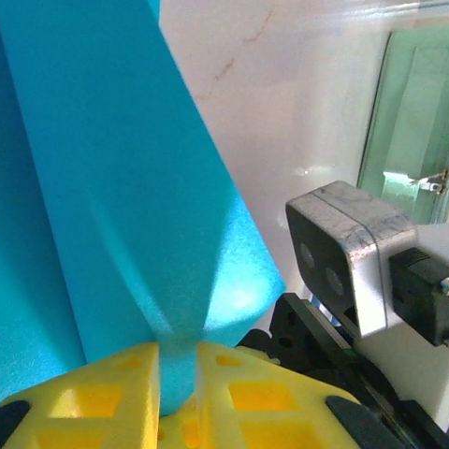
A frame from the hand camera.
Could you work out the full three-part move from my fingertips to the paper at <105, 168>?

1.6 centimeters to the left; 4.9 centimeters up; 0.6 centimeters forward

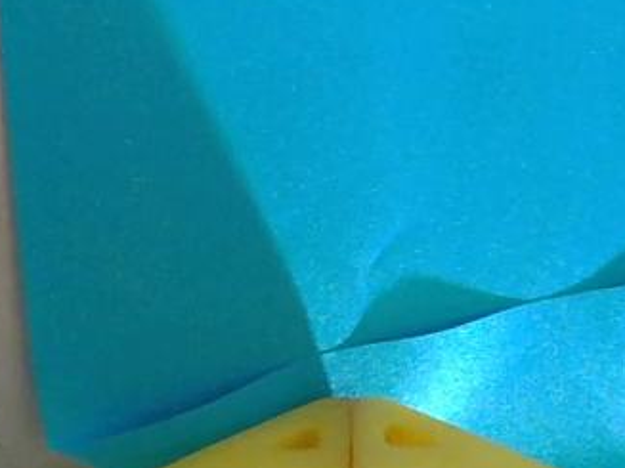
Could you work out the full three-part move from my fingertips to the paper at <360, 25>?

0.1 centimeters to the right; 4.9 centimeters up; 1.2 centimeters forward

